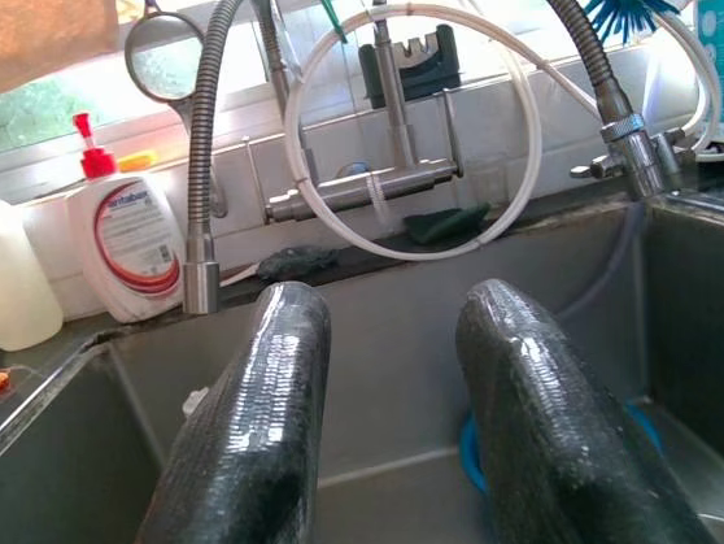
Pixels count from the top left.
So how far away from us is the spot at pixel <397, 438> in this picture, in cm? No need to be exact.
51 cm.
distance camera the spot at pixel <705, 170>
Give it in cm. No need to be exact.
45 cm from the camera.
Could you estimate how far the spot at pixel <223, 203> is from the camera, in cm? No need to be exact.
It's roughly 50 cm from the lens.
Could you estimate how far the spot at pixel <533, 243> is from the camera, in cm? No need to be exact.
Roughly 47 cm from the viewpoint.
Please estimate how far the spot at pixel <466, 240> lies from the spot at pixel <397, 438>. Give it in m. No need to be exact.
Somewhere around 0.21 m.
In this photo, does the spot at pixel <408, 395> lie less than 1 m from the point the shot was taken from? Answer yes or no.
yes
